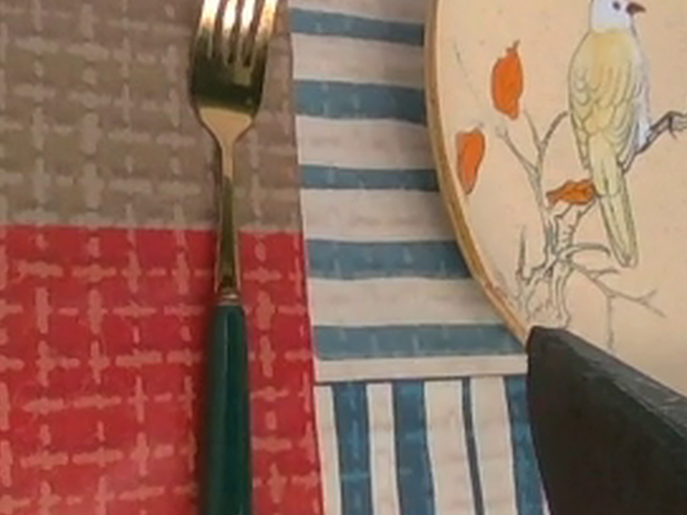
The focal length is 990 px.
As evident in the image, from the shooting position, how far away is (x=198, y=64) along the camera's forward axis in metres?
0.29

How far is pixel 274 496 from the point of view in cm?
27.8

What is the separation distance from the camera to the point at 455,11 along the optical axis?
1.067ft

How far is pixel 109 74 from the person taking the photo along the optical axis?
279 mm

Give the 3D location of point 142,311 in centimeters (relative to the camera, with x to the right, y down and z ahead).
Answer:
(-5.6, 1.5, 27.0)

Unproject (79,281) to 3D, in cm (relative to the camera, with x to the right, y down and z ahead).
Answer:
(-7.2, 0.6, 26.3)

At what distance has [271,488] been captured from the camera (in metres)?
0.28

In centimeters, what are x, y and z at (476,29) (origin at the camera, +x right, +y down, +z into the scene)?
(4.4, -7.7, 33.3)

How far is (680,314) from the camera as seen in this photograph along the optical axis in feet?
1.16

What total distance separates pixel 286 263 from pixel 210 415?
0.05m

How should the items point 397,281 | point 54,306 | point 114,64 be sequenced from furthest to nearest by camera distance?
1. point 397,281
2. point 114,64
3. point 54,306

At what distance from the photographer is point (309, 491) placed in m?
0.28

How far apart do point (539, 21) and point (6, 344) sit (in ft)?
0.71

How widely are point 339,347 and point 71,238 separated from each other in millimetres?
86

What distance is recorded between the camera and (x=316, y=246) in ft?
0.99

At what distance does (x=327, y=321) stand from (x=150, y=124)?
79 mm

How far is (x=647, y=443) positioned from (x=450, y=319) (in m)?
0.21

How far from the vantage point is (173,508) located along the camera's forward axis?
26.3 cm

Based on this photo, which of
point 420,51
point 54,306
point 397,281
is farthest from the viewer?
point 420,51

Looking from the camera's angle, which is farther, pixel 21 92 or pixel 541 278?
pixel 541 278

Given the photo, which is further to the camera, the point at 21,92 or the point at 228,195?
the point at 228,195

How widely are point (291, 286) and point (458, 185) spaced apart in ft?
0.19

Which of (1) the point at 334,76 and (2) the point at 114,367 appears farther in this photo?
(1) the point at 334,76
